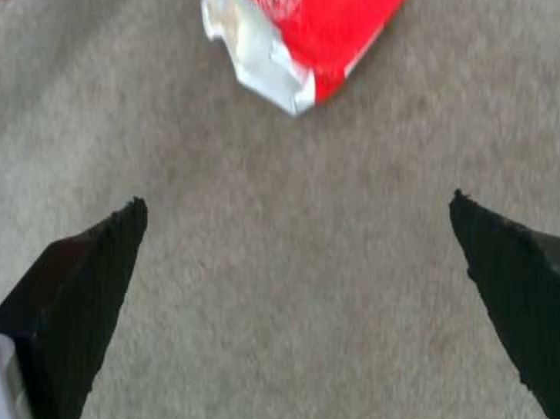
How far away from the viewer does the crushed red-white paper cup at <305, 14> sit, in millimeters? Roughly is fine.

254 mm.

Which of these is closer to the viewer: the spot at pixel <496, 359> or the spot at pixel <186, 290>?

The spot at pixel <496, 359>.

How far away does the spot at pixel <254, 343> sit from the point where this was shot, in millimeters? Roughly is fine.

267 mm.

